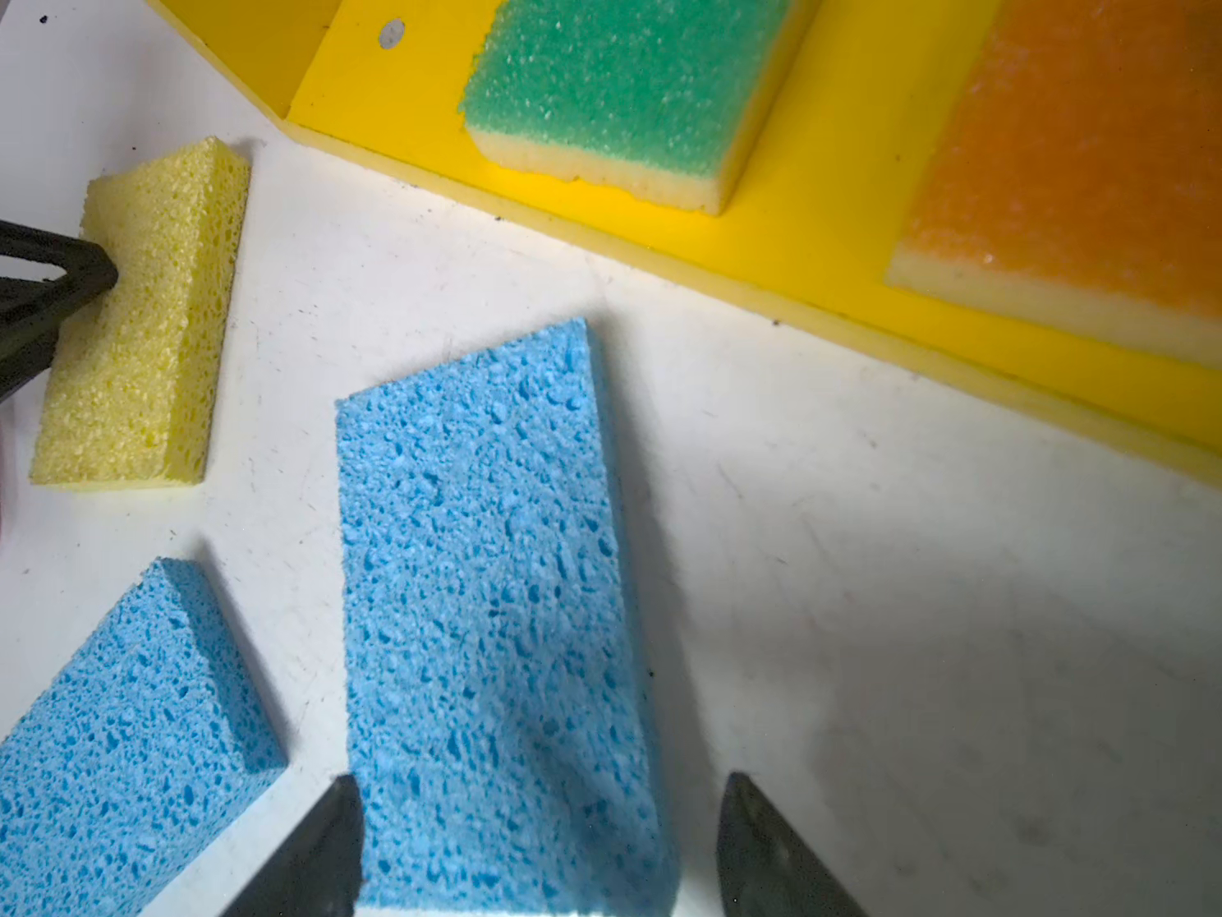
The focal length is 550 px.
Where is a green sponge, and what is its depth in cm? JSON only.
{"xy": [624, 94], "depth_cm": 11.9}
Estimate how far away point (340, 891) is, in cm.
8.4
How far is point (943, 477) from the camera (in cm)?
11.2
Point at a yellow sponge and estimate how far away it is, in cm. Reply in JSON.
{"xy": [131, 388], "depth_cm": 19.7}
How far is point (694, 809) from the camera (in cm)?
11.9
